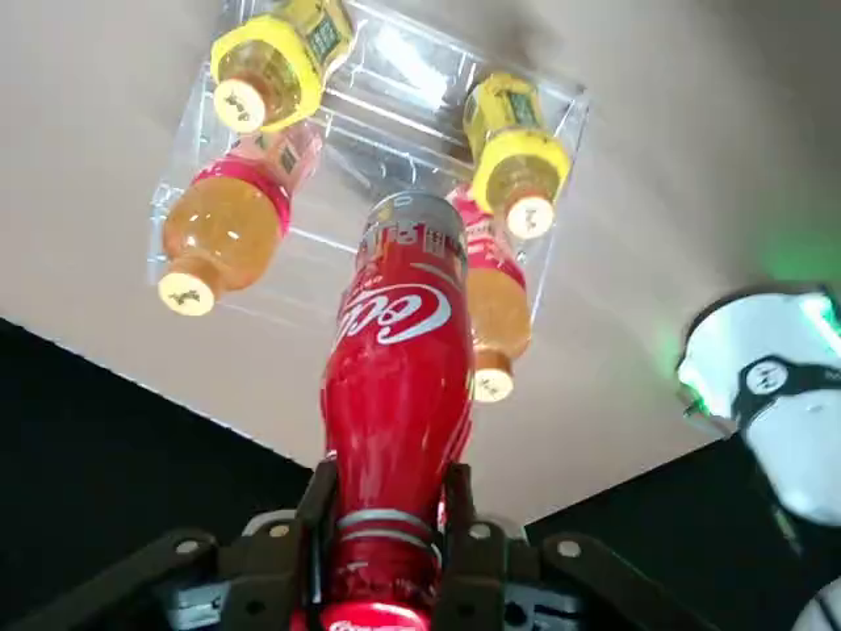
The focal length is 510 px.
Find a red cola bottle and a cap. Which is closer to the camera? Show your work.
Red cola bottle: pixel (398, 375), depth ~ 14.3 cm
Cap: pixel (494, 381), depth ~ 30.3 cm
Comparison: 14.3 < 30.3
Answer: red cola bottle
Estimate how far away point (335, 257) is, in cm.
60.4
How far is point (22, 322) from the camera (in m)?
0.69
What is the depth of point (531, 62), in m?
0.46
